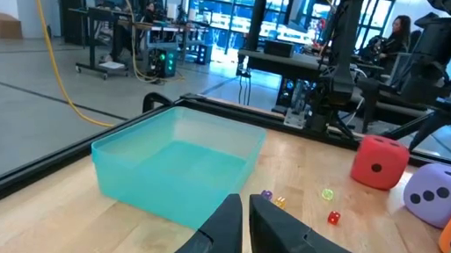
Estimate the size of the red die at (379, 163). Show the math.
Real size ~ 9.3 cm
Edges: (371, 187), (389, 139)
Size in the image = sqrt((389 - 371)**2 + (187 - 139)**2) = 51 px
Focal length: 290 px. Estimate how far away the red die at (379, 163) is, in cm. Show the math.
Distance from the camera = focal length * real size / size in the image = 290 * 9.3 / 51 = 52.9 cm
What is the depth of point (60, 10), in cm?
560.7
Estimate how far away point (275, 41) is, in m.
1.163
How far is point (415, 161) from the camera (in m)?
0.670
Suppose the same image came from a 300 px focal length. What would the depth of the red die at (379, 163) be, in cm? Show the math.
Distance from the camera = focal length * real size / size in the image = 300 * 9.3 / 51 = 54.7 cm
